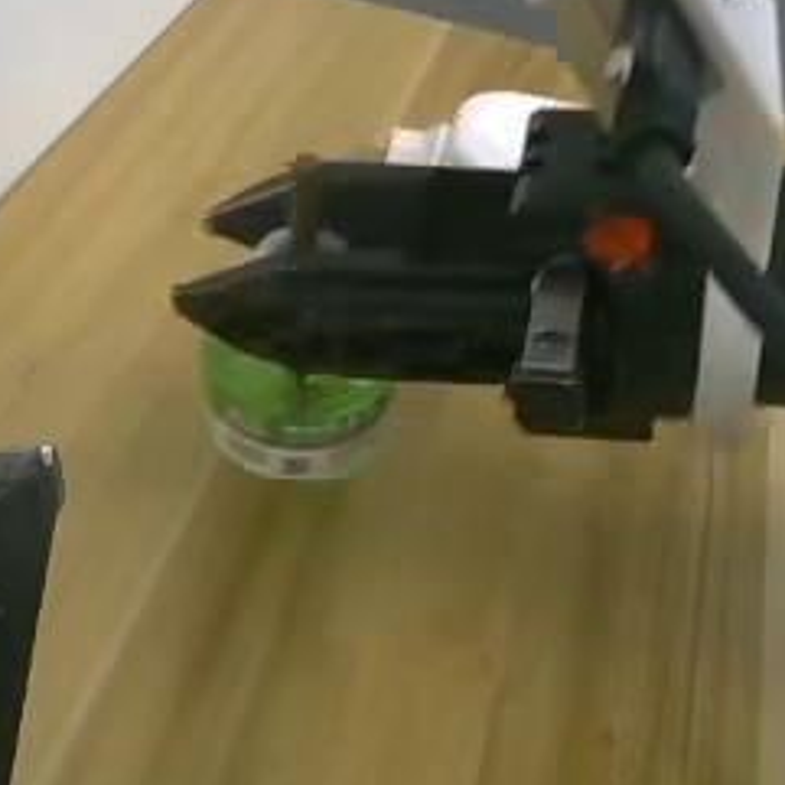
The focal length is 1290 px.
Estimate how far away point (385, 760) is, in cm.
24.3
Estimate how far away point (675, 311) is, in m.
0.22
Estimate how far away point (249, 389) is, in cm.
28.0
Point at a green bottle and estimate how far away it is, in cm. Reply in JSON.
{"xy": [294, 412], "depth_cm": 28.0}
